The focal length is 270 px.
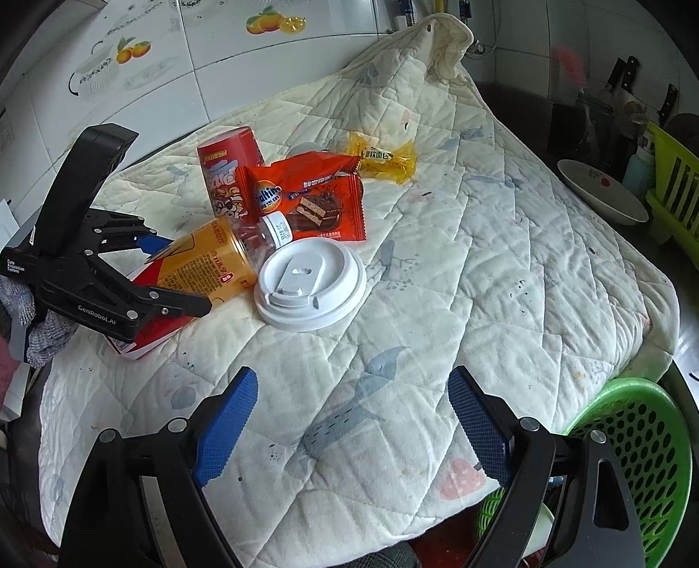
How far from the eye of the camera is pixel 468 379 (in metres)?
0.095

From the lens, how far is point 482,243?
0.231 metres

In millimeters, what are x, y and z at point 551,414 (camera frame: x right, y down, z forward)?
(128, 81, 123)

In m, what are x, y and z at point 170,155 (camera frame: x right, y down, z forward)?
(-0.285, -0.209, 0.335)

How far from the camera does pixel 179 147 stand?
0.334m

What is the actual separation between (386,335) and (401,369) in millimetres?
27

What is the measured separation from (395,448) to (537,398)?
95mm

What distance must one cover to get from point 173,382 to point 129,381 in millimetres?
59

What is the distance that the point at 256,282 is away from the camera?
0.705ft

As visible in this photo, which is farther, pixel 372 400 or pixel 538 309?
pixel 538 309

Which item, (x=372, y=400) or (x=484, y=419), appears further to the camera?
(x=372, y=400)

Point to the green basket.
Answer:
(635, 443)

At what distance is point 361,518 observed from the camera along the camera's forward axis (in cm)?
10.5

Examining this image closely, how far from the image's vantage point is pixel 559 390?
0.131 metres

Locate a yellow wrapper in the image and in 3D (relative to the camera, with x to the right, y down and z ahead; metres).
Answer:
(387, 155), at (0.047, -0.162, 0.314)

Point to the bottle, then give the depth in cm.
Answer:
(208, 262), 18.0 cm

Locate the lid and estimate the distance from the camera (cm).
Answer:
[310, 282], 20.1 cm

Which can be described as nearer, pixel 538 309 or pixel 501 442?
pixel 501 442

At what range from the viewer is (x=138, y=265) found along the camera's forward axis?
0.961ft

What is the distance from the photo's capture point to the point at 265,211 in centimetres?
22.6

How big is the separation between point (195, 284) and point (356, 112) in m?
0.332
